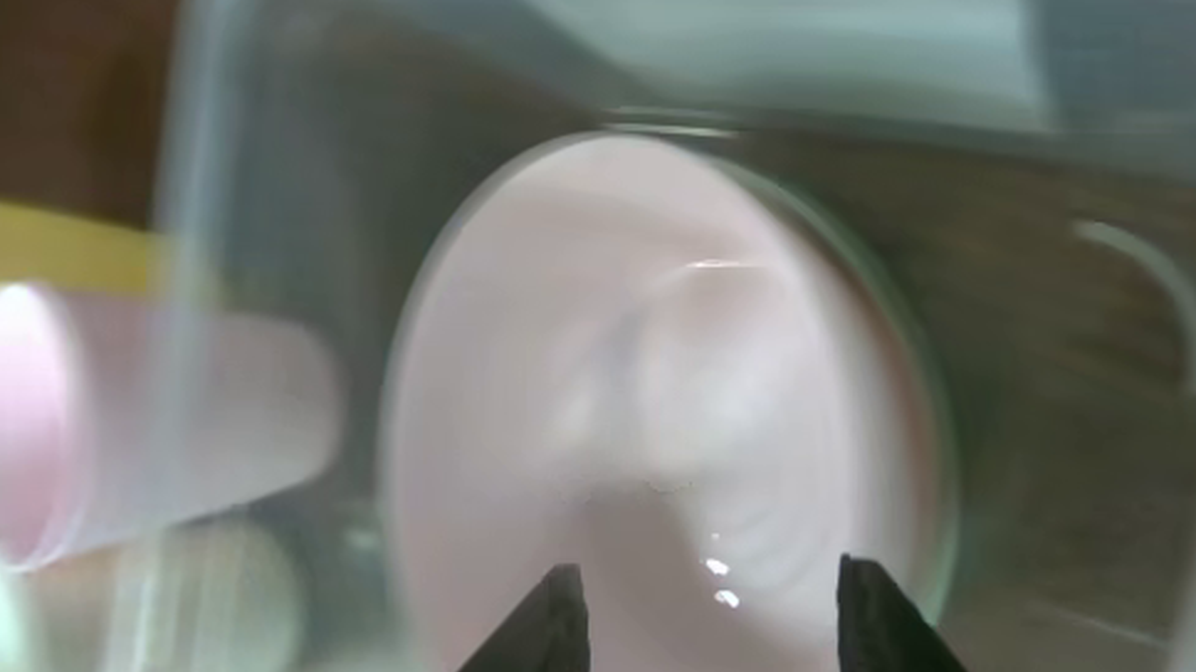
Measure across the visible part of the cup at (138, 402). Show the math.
Physical span: about 6.9 cm
Edges: (106, 297), (175, 522)
Span in the image = sqrt((175 - 106)^2 + (522 - 297)^2) = 235 px
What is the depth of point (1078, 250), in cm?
16.1
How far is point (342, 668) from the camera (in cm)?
27.3
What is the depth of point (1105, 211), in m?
0.159
